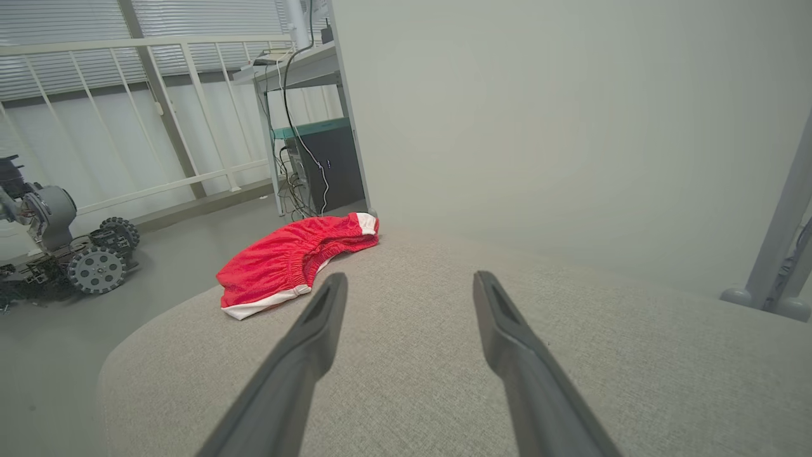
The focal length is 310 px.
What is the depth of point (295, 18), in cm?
117.0
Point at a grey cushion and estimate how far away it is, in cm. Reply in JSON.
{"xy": [686, 365], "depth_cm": 22.5}
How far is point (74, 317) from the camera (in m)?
1.251
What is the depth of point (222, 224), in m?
2.139
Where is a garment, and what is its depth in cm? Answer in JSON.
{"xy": [266, 277], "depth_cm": 39.1}
